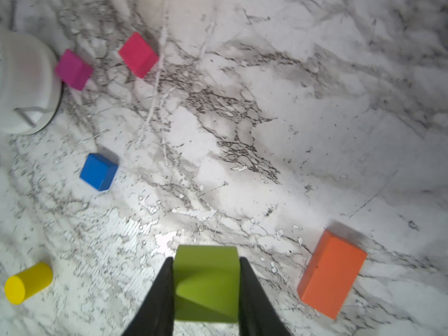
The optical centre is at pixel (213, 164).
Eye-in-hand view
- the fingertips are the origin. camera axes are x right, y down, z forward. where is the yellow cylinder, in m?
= -0.199, 0.077, 0.119
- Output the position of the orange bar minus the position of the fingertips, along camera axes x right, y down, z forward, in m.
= 0.109, 0.026, 0.061
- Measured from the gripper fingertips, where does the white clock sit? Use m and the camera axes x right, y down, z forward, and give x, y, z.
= -0.199, -0.123, 0.089
